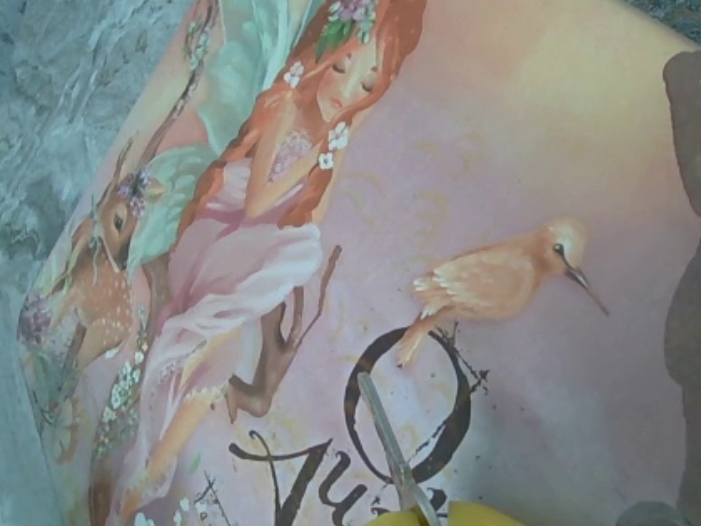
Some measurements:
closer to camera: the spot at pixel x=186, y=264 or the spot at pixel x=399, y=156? the spot at pixel x=399, y=156
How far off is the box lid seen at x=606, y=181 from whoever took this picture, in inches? 3.6 inches
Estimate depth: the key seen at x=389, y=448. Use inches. 4.3 inches
